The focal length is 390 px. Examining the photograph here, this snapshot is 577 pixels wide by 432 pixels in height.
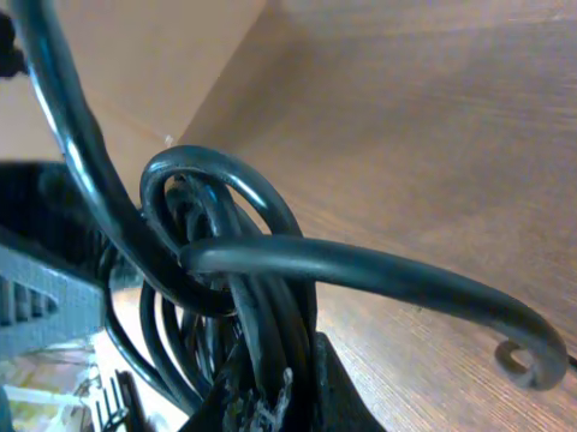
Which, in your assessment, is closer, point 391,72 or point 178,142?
point 391,72

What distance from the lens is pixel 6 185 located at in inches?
6.39

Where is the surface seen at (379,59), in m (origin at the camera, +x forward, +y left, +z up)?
(0.490, -0.115, 0.198)

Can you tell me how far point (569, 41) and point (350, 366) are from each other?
0.327m

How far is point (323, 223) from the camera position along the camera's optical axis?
0.428 meters

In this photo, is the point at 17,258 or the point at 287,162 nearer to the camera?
the point at 17,258

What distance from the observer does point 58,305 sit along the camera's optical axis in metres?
0.114

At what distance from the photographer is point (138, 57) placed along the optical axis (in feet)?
2.548

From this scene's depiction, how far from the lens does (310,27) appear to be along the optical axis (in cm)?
66.6

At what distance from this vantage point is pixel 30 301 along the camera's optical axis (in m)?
0.116

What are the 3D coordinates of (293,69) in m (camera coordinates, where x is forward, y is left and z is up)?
(0.641, -0.009, 0.243)

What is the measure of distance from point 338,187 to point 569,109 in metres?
0.221

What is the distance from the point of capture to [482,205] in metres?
0.308

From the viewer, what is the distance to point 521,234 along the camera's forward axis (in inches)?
10.95

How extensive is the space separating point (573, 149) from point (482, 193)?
0.068 metres

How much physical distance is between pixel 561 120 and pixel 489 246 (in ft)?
0.368

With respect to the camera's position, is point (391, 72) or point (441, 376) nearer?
point (441, 376)
